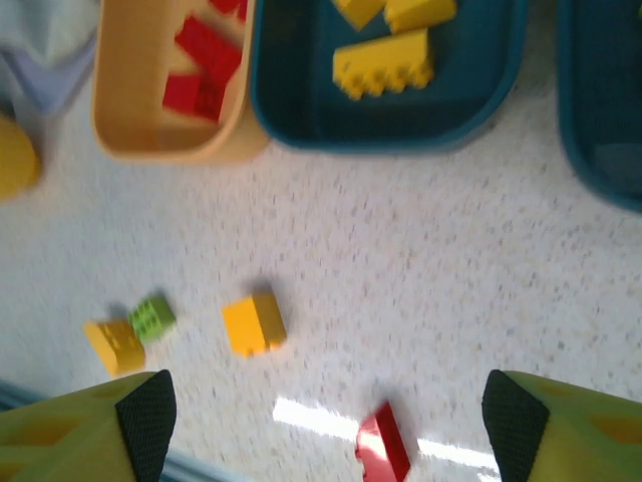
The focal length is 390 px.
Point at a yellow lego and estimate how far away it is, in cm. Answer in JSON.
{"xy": [253, 321], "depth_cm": 29.3}
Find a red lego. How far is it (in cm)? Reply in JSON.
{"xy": [383, 446], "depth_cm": 24.7}
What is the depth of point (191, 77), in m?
0.33
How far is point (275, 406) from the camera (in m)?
0.32
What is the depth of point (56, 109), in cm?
45.1
